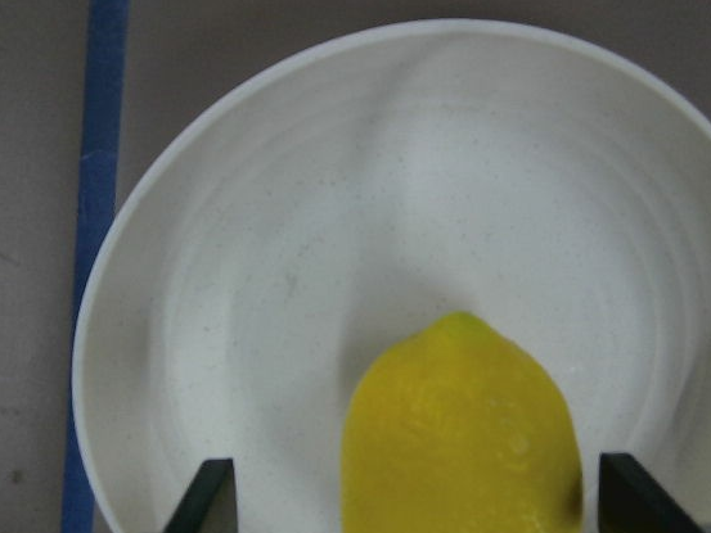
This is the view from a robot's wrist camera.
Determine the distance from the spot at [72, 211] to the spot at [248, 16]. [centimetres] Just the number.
7.3
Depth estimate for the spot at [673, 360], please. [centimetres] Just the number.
18.6
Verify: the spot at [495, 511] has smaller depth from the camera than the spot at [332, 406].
yes
